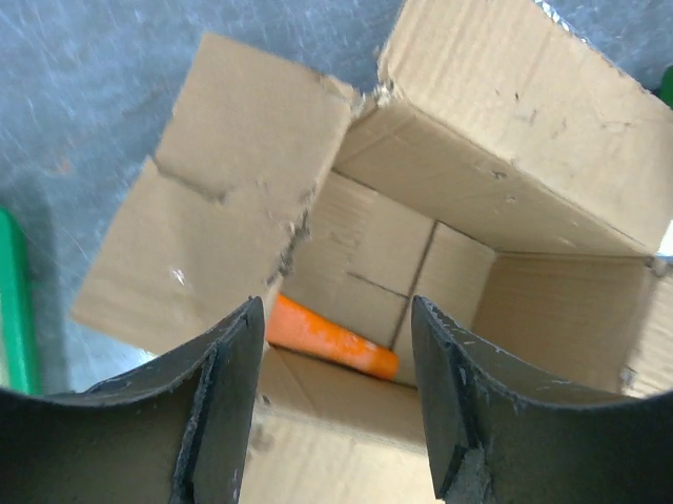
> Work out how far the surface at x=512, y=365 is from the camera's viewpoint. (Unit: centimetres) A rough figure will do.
9
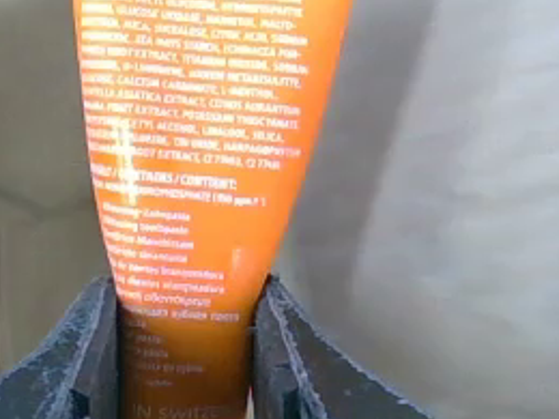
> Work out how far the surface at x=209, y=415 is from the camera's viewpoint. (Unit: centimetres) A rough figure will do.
14
